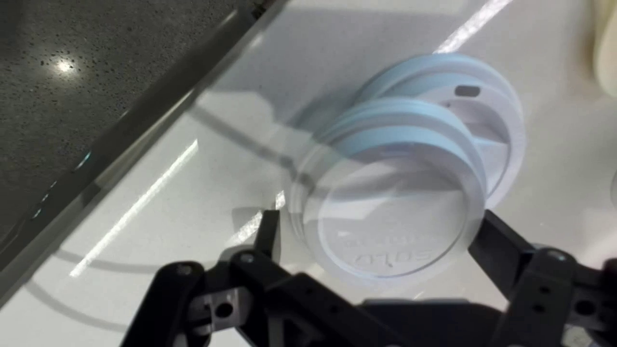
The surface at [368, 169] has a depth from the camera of 0.131 m.
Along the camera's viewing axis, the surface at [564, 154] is 0.185 m out.
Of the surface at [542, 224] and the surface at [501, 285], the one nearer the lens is the surface at [501, 285].
